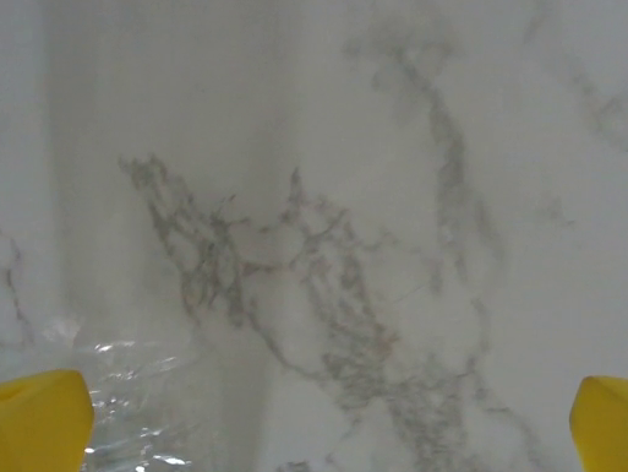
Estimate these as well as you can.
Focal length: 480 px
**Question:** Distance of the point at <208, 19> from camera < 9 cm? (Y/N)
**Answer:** N.

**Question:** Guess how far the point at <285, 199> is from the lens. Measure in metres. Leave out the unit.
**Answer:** 0.165

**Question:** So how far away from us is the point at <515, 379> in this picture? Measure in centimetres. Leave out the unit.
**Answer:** 17.3

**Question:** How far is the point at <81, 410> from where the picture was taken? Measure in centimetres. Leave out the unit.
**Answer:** 9.4

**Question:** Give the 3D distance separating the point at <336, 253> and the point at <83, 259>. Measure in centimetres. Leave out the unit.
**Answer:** 8.4

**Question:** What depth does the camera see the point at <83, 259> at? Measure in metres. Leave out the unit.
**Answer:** 0.158

